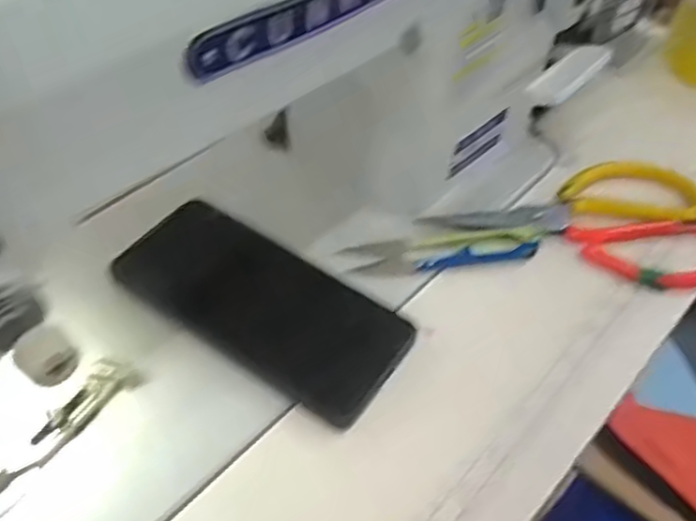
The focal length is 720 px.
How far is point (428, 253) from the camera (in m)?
0.432
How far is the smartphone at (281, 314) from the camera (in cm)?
39.6
